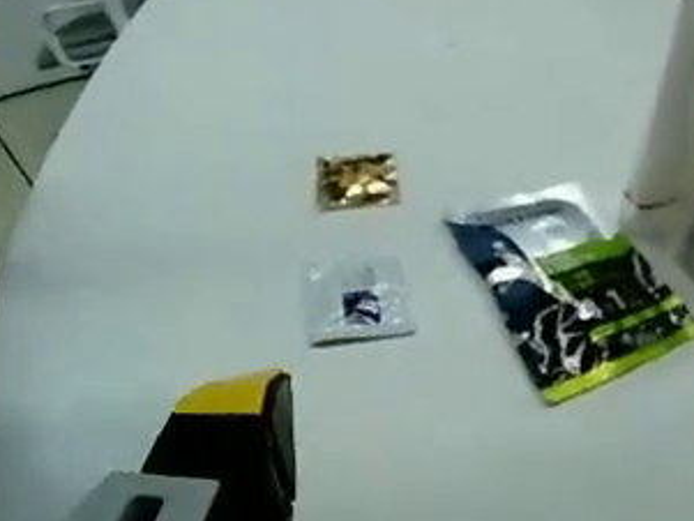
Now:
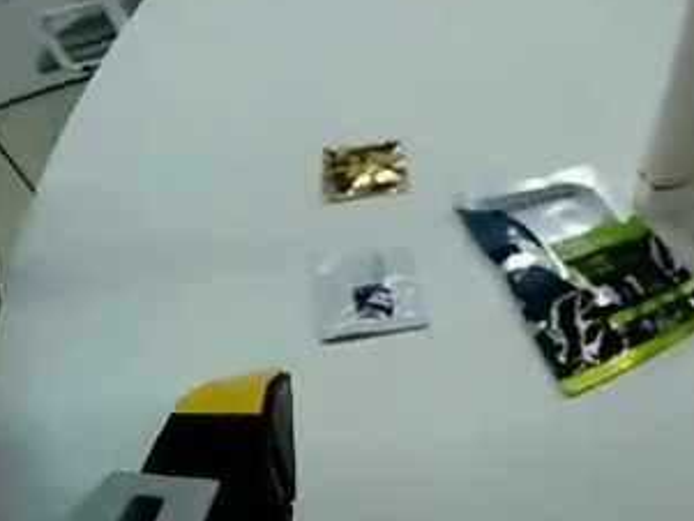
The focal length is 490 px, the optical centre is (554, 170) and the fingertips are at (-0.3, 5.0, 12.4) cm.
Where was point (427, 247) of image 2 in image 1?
[416, 258]
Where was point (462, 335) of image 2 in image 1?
[447, 343]
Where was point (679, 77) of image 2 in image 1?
[666, 99]
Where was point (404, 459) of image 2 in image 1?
[391, 461]
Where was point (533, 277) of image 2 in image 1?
[518, 290]
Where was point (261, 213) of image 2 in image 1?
[256, 218]
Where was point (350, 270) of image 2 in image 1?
[341, 277]
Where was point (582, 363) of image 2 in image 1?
[562, 373]
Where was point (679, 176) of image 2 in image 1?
[663, 196]
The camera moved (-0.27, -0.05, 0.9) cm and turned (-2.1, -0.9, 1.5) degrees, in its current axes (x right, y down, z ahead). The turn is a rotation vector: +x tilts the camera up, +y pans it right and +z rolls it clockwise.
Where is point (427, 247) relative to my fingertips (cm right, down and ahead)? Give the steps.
In image 1: (416, 258)
Lens distortion: small
Without the rotation = (416, 258) rotated by (2.1, 0.9, -1.5) degrees = (427, 243)
Disparity in y = 243 − 247 = -4 px, too small to triangulate
Depth ≈ 29.9 cm
Right of the camera ≈ -8.0 cm
Down from the camera ≈ 4.9 cm
From the fingertips = (right, down, depth) − fingertips = (-8.0, 4.9, 29.9) − (-0.3, 5.0, 12.4) = (-7.7, -0.1, 17.5) cm
Between the fingers? no
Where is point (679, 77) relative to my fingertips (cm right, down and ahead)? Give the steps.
In image 1: (666, 99)
Lens distortion: small
Without the rotation = (666, 99) rotated by (2.1, 0.9, -1.5) degrees = (673, 77)
Disparity in x = 673 − 679 = -6 px, too small to triangulate
Depth ≈ 28.3 cm
Right of the camera ≈ 7.5 cm
Down from the camera ≈ -5.6 cm
From the fingertips = (right, down, depth) − fingertips = (7.5, -5.6, 28.3) − (-0.3, 5.0, 12.4) = (7.8, -10.6, 15.9) cm
Between the fingers? no
